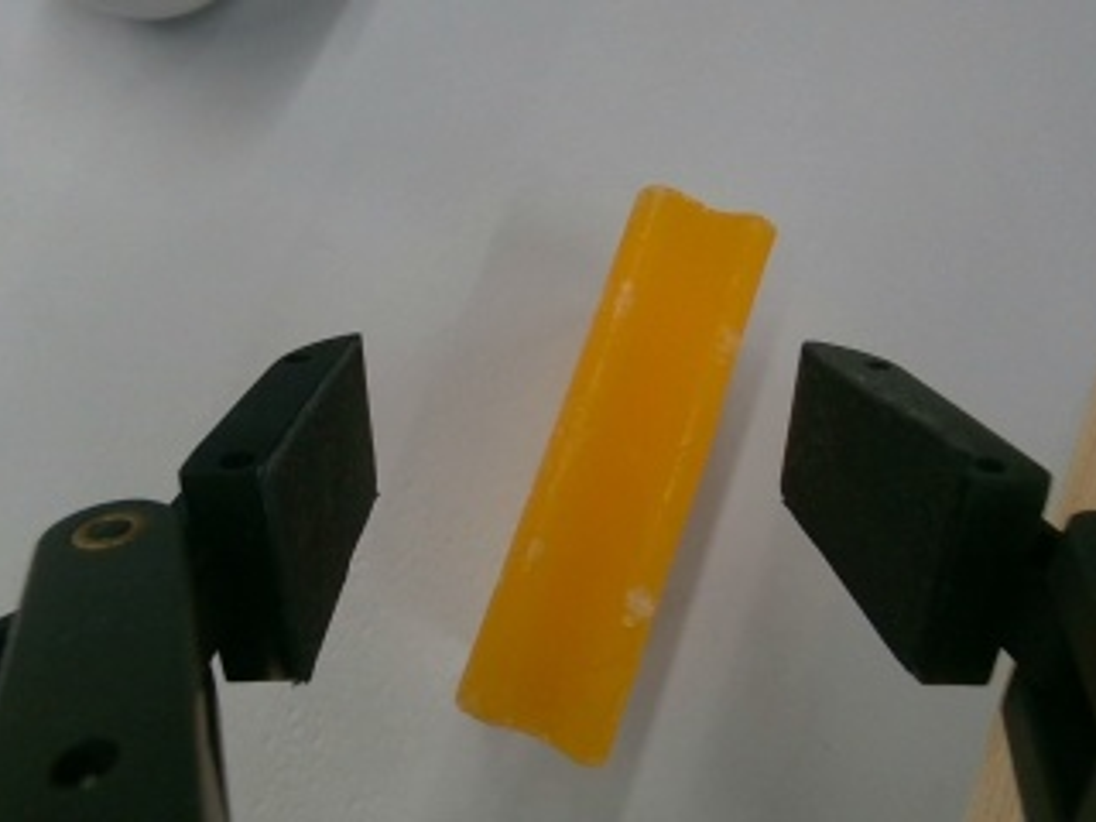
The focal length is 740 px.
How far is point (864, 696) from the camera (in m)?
0.180
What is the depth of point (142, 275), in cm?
20.9
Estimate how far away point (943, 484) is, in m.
0.078
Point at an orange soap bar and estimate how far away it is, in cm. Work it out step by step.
Position in the image: (594, 549)
Edges: (531, 731), (704, 211)
Apparent size = √((704 − 531)² + (731 − 211)²) = 548 px
Actual size ≈ 10.0 cm
Distance from the camera = focal length × actual size / apparent size = 740 × 10.0 / 548 = 13.5 cm
